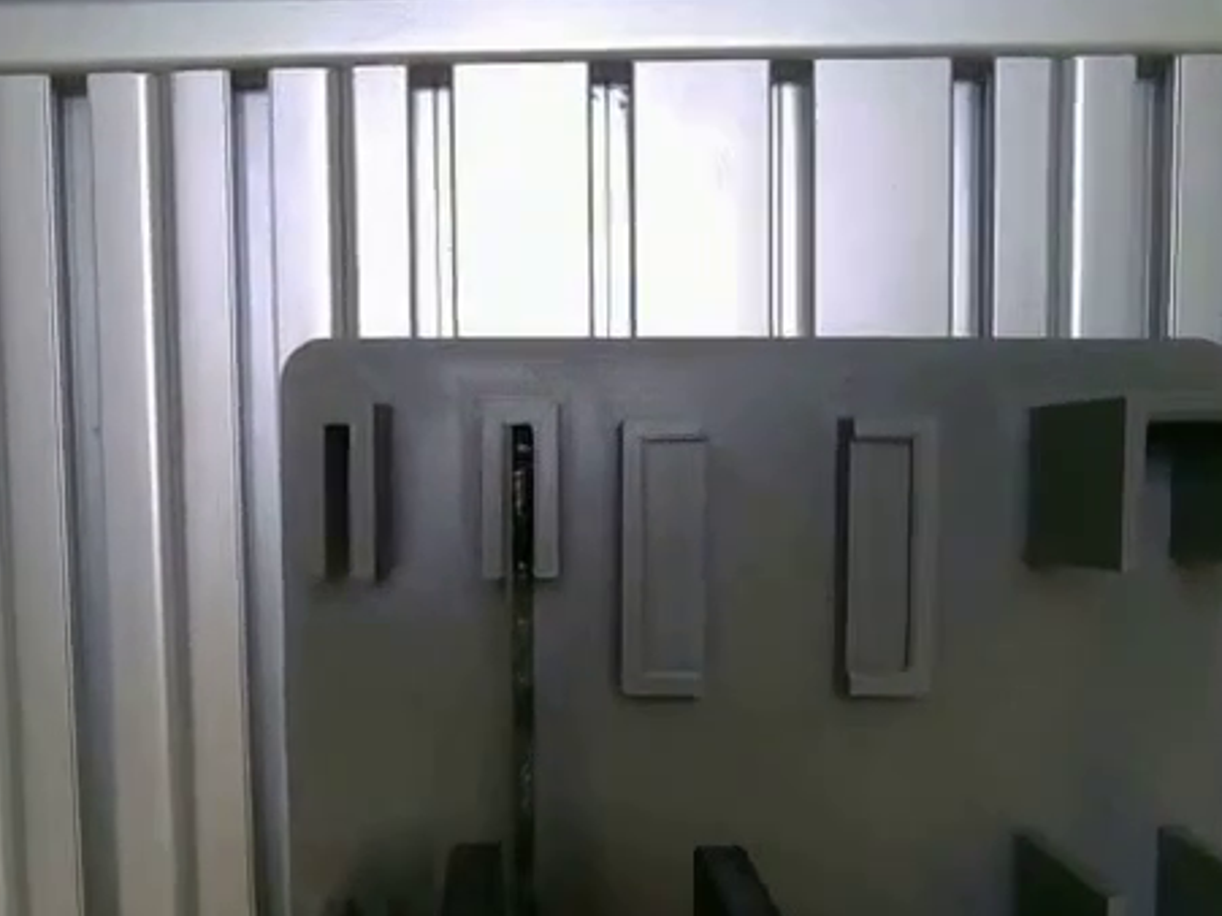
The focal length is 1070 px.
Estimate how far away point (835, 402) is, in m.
0.23
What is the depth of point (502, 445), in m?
0.21
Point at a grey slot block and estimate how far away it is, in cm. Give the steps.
Pixel: (662, 453)
Endpoints: (665, 424), (665, 695)
Apparent size = 695 − 424 = 271 px
Real size ≈ 5.6 cm
Distance = focal length × real size / apparent size = 1070 × 5.6 / 271 = 22.1 cm
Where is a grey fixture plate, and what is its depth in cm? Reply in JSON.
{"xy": [1066, 719], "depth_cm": 23.2}
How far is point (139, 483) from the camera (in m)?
0.24
